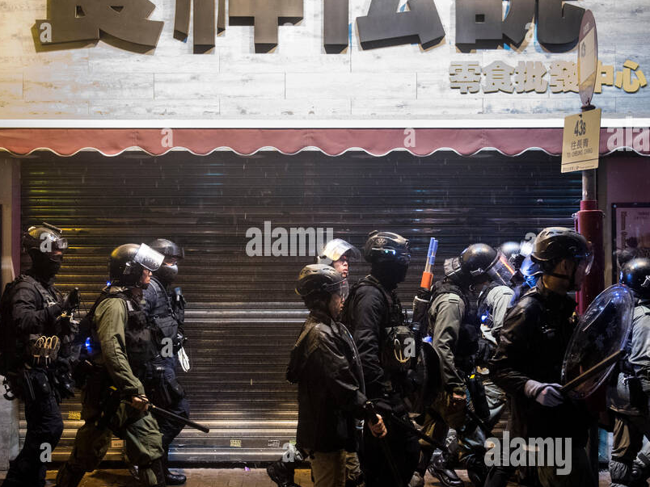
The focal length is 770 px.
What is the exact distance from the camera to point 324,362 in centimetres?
516

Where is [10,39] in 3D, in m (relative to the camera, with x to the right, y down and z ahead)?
(-3.49, -2.25, 8.44)

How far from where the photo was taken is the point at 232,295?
8606mm

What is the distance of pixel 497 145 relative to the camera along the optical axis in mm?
7667

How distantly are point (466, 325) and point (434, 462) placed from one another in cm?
185

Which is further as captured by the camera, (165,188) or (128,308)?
(165,188)

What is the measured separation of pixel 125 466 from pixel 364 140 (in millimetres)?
4361

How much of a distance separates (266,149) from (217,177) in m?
1.18

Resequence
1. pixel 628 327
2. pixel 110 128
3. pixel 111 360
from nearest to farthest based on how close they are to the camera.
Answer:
pixel 628 327, pixel 111 360, pixel 110 128

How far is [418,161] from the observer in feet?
28.7

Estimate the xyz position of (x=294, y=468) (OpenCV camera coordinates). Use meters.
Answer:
(-0.30, 2.21, 7.41)

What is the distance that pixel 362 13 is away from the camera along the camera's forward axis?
8.60 metres

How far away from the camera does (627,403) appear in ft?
20.9

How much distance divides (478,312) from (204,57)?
13.3 feet

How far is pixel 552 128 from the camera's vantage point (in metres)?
7.84

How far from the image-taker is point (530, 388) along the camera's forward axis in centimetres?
448

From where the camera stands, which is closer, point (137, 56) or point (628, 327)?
point (628, 327)

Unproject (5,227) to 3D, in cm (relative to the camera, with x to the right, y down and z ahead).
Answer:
(-348, -18, 821)

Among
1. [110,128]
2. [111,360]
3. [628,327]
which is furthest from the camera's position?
[110,128]

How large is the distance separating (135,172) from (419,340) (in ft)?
13.2

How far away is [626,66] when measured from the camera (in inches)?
339

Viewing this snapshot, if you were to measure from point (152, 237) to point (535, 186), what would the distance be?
4.35m
